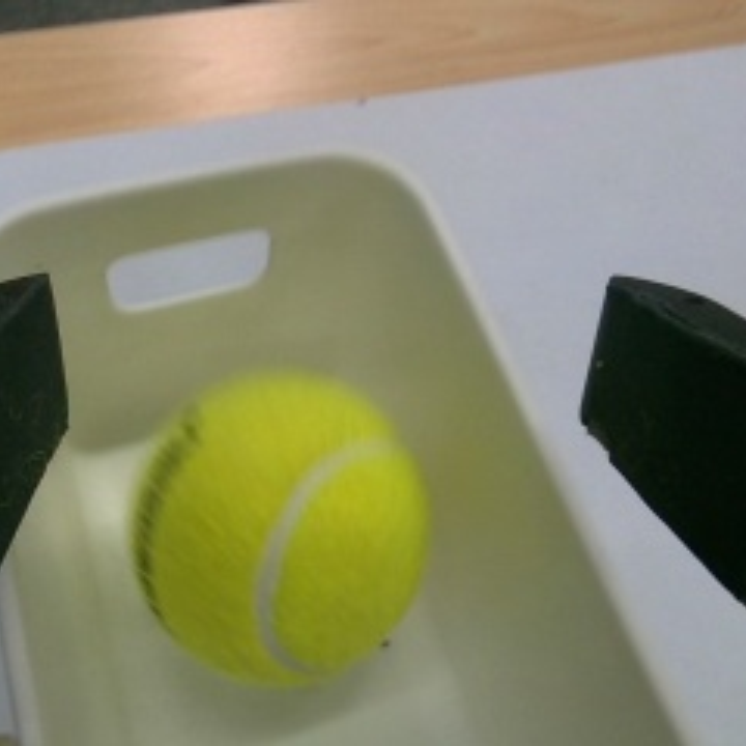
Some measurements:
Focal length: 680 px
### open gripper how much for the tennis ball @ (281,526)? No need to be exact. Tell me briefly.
Somewhere near 3 in.

